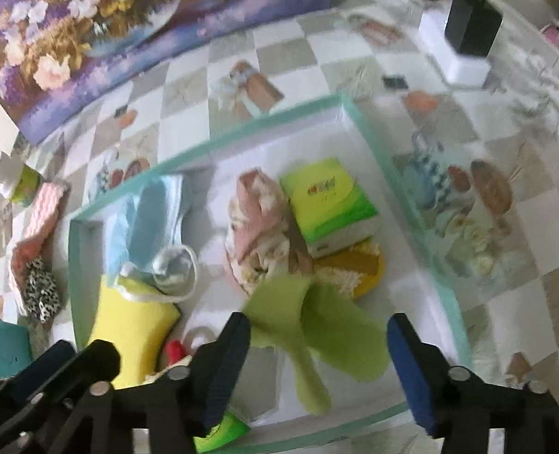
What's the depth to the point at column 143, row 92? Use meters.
0.328 m

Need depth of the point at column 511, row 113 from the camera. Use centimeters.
20.8 cm

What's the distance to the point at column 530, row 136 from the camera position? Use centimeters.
19.4 cm

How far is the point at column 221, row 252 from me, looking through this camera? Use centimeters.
21.8 cm

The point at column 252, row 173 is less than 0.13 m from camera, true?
No

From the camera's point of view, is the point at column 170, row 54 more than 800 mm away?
No

